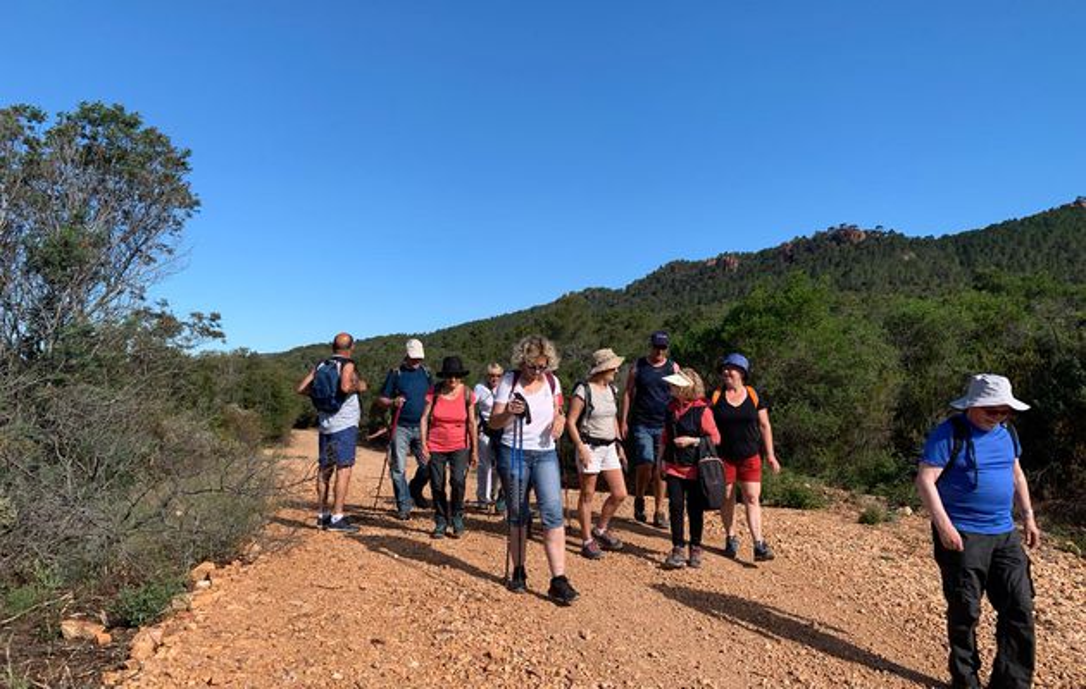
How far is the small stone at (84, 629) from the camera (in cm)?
408.2
